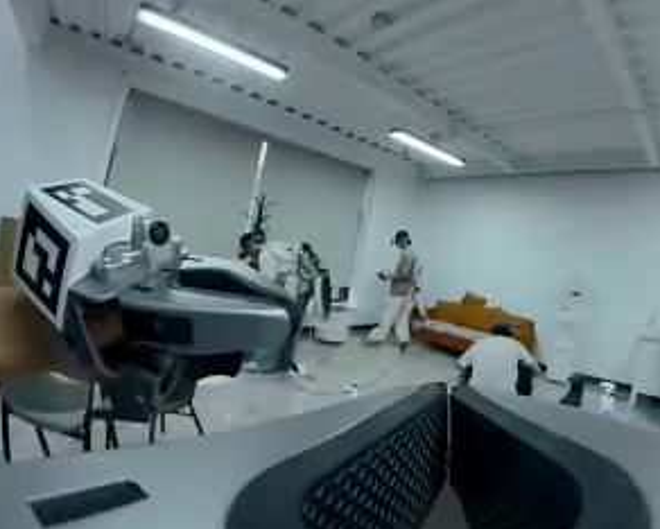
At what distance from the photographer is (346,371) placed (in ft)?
12.055

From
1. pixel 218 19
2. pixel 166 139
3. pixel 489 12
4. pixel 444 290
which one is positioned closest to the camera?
pixel 489 12

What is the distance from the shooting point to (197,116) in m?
4.112

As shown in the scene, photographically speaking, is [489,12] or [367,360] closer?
[489,12]

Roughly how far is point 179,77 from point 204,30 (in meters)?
1.886

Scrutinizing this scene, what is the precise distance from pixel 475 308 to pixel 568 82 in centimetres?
329.3

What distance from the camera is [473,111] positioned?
314.6 centimetres

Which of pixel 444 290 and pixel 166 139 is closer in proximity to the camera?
pixel 166 139

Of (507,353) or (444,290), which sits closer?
(507,353)

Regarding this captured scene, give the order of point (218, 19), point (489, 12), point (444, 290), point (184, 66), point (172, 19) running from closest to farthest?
point (489, 12) < point (172, 19) < point (218, 19) < point (184, 66) < point (444, 290)

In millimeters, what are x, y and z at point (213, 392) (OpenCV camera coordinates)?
(-975, 1030, 2872)

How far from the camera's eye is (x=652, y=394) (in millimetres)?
2332

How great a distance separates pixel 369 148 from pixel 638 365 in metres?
4.558

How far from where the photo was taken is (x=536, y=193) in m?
3.941

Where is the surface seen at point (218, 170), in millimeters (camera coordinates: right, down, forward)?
(-1431, -1126, 4337)

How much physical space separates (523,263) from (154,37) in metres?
5.005

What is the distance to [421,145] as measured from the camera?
11.408 ft

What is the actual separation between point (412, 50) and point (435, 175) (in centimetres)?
317.9

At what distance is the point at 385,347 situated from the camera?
15.453ft

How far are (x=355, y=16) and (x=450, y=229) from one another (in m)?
3.635

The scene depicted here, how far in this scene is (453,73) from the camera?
8.233ft

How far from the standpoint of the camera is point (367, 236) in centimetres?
520.2

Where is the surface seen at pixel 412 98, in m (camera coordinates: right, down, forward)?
(0.721, -1.598, 2.993)
